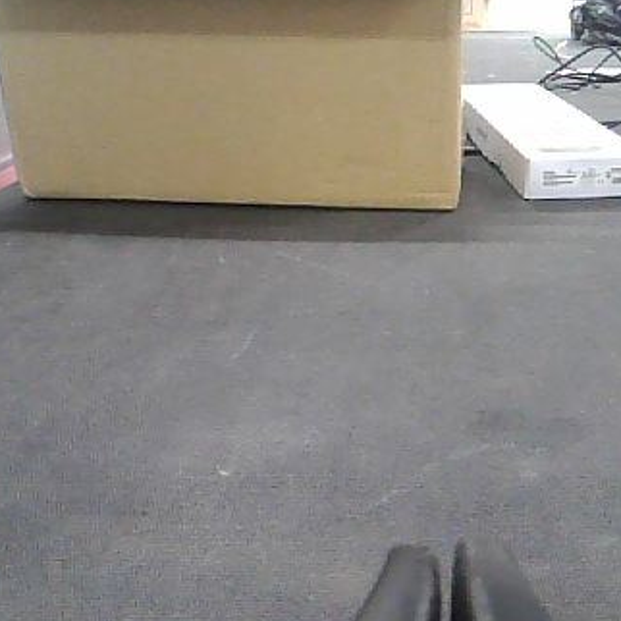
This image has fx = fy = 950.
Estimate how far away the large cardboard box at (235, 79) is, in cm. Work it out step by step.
True size ≈ 45.2 cm
Endpoints: (0, 79), (461, 79)
Size in pixels = 461 - 0 = 461 px
Depth = focal length × true size / size in pixels = 950 × 45.2 / 461 = 93.1 cm
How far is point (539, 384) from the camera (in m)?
0.598
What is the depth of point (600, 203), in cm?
103.9
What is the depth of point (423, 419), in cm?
55.0
